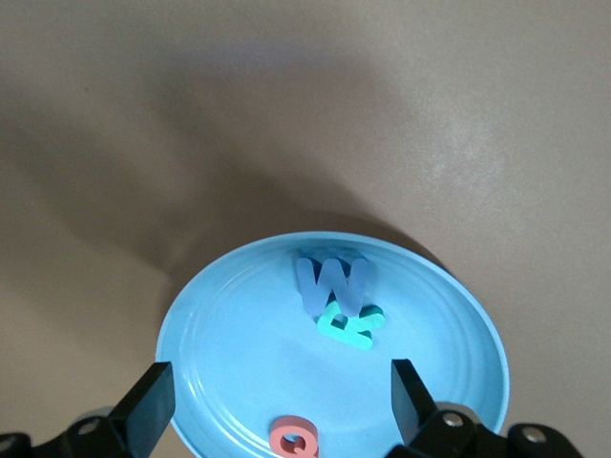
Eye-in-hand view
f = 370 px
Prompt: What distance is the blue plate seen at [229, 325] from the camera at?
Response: Approximately 22.2 centimeters

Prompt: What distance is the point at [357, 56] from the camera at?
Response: Approximately 17.2 centimeters

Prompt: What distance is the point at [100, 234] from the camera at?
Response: Approximately 21.4 centimeters

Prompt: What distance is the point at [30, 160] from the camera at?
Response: Approximately 20.4 centimeters

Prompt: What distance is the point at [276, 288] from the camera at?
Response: Approximately 21.1 centimeters

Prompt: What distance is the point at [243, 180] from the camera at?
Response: Approximately 19.7 centimeters

